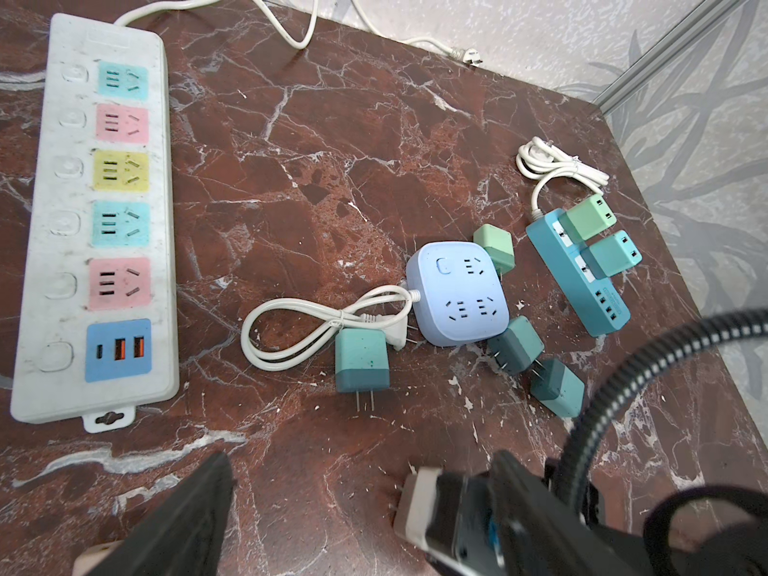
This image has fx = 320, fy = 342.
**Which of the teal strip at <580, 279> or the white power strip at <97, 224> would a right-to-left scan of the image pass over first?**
the teal strip

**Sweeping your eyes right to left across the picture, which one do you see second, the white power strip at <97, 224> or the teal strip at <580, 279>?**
the white power strip

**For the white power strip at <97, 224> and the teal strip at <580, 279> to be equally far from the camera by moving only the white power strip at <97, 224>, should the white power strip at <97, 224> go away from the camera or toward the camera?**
away from the camera

